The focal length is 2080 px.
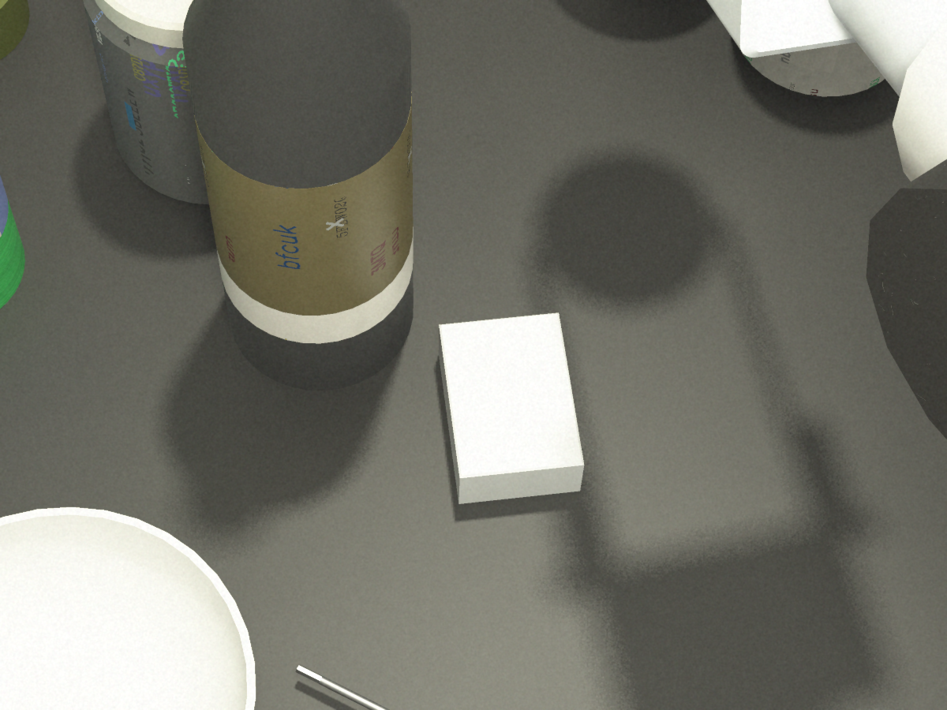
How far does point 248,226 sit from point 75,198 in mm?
167

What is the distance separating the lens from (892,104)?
91.2 centimetres

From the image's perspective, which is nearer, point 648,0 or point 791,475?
point 791,475

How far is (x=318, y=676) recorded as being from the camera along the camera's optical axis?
77.2 centimetres

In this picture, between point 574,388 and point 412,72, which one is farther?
point 412,72

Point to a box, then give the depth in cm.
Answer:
[510, 408], 80.9 cm

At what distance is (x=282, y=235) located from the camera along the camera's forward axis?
0.736 m

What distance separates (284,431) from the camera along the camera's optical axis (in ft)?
2.726

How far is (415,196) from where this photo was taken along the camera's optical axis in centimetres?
88.5

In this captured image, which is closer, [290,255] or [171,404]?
[290,255]

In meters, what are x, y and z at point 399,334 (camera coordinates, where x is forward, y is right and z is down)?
(0.837, -0.030, -0.008)

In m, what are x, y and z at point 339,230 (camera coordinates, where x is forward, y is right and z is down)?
(0.736, -0.047, -0.044)

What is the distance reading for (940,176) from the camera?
16.52 inches

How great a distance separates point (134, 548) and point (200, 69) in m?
0.192

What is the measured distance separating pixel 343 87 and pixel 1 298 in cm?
24.2

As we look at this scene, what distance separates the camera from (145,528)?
76.0 centimetres

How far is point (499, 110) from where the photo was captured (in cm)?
90.6

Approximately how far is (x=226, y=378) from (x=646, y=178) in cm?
20.0
